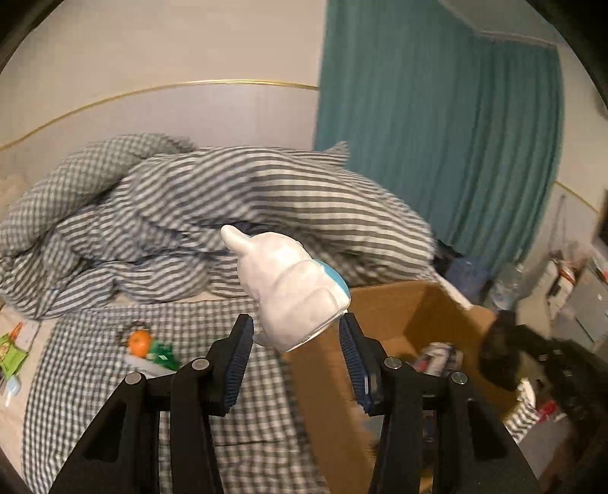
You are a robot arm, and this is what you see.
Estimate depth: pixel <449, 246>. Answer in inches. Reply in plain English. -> Measured from the camera, pixel <449, 246> is 83.1 in away.
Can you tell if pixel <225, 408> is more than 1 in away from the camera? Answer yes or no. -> yes
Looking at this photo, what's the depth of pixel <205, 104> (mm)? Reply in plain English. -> Along the camera's viewing axis, pixel <205, 104> is 961 mm out.
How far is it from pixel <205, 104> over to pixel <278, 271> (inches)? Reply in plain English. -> The actual distance between pixel <205, 104> and pixel <278, 271> is close to 50.1 in.
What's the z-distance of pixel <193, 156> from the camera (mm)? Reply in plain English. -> In camera coordinates, pixel <193, 156> has a depth of 387 mm.
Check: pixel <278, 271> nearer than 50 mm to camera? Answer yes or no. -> no
